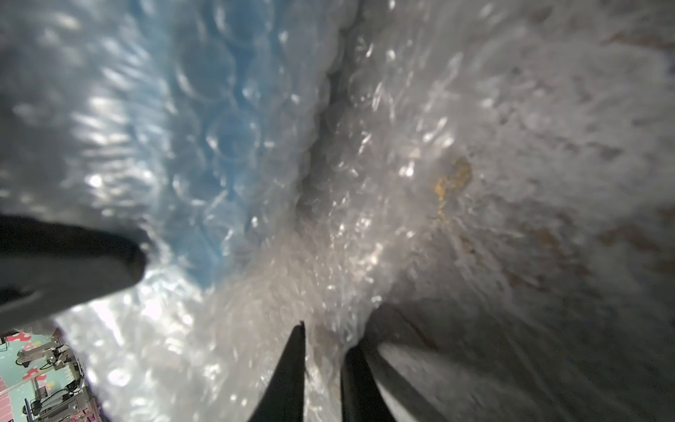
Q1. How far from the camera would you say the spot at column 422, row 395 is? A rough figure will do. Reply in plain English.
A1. I'd say 74 mm.

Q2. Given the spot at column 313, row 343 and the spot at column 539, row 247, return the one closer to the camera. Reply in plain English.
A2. The spot at column 539, row 247 is nearer.

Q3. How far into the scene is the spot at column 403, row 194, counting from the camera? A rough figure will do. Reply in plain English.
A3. It's about 66 mm away.

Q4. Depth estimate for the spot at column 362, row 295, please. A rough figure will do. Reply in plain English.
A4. The spot at column 362, row 295 sits about 80 mm away.

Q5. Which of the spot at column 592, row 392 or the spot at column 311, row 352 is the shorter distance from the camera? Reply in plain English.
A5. The spot at column 592, row 392 is the nearer one.

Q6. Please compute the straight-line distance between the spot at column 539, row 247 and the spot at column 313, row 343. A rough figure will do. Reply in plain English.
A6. They're about 82 mm apart.

